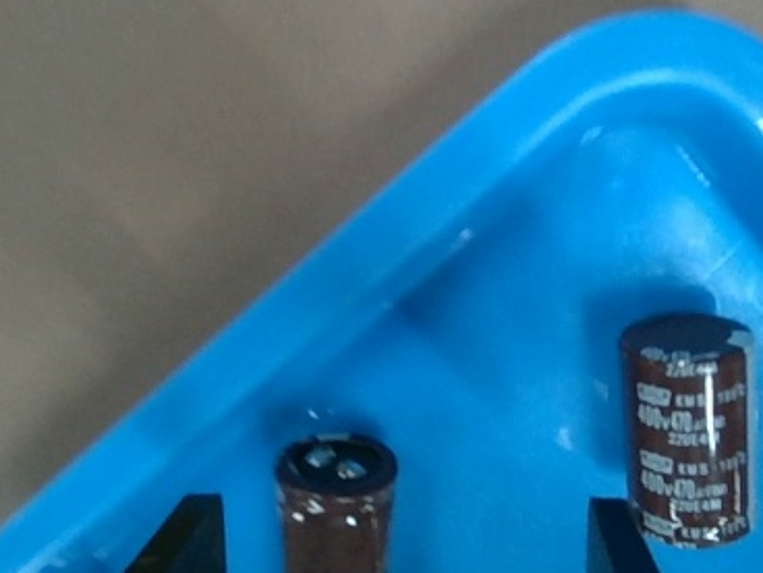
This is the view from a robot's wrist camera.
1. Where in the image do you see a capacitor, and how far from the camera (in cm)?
(336, 565), 18.3 cm
